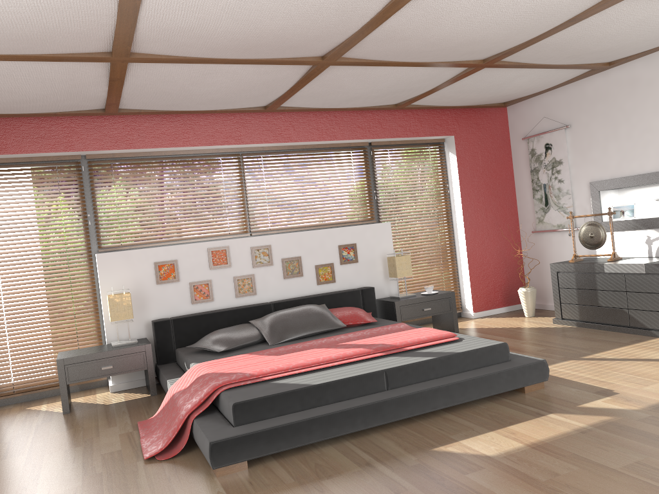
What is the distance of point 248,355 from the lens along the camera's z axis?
4.10m

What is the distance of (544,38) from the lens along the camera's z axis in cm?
409

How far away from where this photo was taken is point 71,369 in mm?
4402

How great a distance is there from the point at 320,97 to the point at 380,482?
3403 millimetres

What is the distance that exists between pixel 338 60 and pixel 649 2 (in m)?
2.02

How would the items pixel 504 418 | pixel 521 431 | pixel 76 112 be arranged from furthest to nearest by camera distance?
pixel 76 112
pixel 504 418
pixel 521 431

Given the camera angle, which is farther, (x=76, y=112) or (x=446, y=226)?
(x=446, y=226)

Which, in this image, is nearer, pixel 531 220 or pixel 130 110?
pixel 130 110

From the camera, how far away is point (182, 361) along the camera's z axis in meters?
4.58

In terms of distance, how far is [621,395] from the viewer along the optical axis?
3377mm

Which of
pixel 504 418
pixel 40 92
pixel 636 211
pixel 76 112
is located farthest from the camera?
pixel 636 211

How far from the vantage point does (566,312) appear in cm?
557

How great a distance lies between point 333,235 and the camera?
577cm

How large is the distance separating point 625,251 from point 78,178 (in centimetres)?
518

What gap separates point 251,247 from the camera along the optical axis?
5423mm

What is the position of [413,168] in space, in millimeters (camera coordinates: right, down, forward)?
(953, -895, 6478)

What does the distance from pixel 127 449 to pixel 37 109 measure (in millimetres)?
2661

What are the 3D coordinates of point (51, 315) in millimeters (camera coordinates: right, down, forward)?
(-2441, 601, 5006)

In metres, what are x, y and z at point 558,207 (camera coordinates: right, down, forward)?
(2.50, -0.43, 6.21)

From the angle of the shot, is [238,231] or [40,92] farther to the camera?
[238,231]

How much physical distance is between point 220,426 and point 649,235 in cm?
432

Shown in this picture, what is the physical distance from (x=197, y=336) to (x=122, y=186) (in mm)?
1553

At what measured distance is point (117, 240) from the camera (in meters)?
5.23
